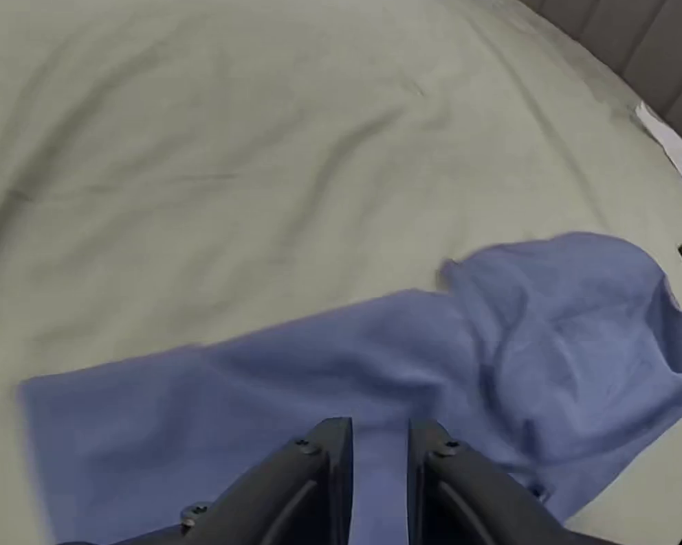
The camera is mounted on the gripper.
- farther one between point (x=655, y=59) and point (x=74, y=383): Point (x=655, y=59).
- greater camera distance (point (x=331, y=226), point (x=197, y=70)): Point (x=197, y=70).
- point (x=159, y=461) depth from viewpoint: 15.5 cm.
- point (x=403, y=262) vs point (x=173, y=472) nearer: Point (x=173, y=472).
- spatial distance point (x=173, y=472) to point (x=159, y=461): 0.8 cm.
